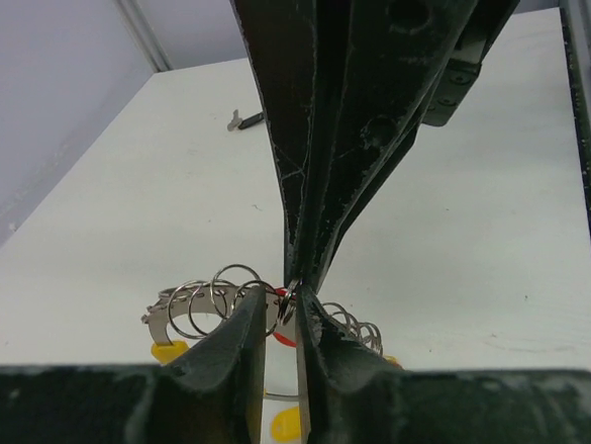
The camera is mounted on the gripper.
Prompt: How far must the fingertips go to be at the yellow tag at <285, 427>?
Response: About 6.9 in.

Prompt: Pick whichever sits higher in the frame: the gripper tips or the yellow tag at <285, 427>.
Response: The gripper tips.

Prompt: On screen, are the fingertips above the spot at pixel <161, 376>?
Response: Yes.

